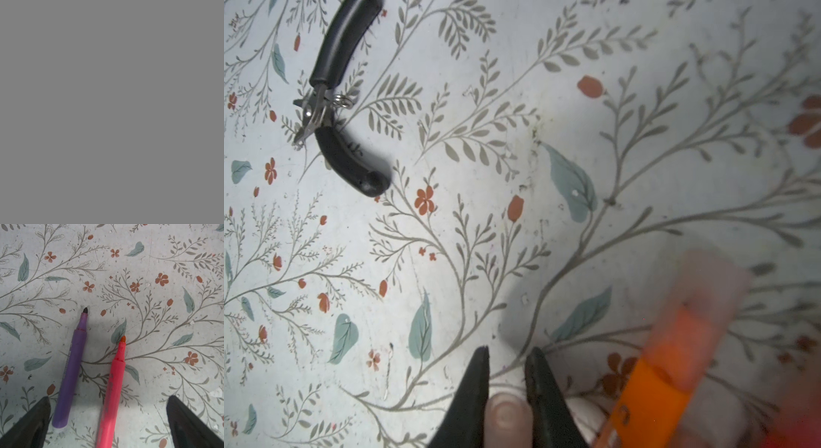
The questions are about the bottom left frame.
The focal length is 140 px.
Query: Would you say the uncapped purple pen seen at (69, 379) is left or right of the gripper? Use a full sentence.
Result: In the photo, the uncapped purple pen seen at (69, 379) is found to the left of the gripper.
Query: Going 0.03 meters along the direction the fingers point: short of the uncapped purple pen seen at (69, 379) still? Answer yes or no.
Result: Yes.
